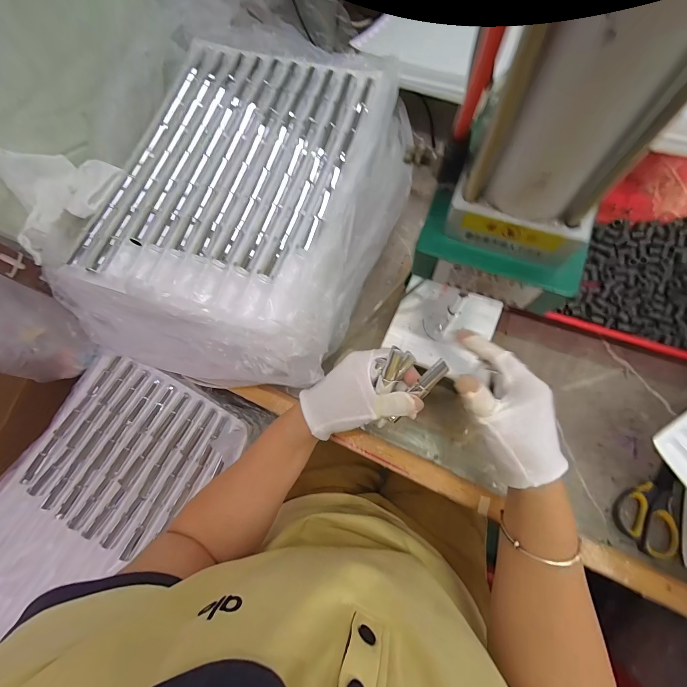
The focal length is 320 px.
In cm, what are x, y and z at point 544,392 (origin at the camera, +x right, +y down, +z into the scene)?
(17.0, 4.1, 27.0)

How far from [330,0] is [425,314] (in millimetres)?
492

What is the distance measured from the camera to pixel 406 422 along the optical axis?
42.2cm

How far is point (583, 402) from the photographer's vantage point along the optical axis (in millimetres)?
411

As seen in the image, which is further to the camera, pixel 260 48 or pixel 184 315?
pixel 260 48

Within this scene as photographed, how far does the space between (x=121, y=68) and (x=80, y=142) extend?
4.47 inches

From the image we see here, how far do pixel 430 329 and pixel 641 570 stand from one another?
0.342 metres

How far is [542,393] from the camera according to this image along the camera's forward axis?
26.9cm

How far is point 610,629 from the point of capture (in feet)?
2.765

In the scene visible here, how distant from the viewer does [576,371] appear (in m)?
0.423

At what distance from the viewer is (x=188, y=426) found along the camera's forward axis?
518 mm

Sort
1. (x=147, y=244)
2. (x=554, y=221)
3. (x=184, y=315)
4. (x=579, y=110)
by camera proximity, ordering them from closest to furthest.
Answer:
(x=579, y=110), (x=554, y=221), (x=184, y=315), (x=147, y=244)

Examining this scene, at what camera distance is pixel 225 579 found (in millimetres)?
243

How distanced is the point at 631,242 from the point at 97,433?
844 mm

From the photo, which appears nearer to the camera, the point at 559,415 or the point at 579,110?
the point at 579,110

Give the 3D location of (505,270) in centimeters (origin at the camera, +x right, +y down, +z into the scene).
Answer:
(10.0, -4.5, 19.6)

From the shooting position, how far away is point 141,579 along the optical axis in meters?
0.236

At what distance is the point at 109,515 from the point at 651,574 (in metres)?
0.698

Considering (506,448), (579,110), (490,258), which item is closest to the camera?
(579,110)

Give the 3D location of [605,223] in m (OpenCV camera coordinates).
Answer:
(0.366, -0.168, 0.446)

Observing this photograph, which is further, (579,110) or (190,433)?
(190,433)

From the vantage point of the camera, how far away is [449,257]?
0.203 metres

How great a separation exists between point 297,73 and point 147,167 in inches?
10.02
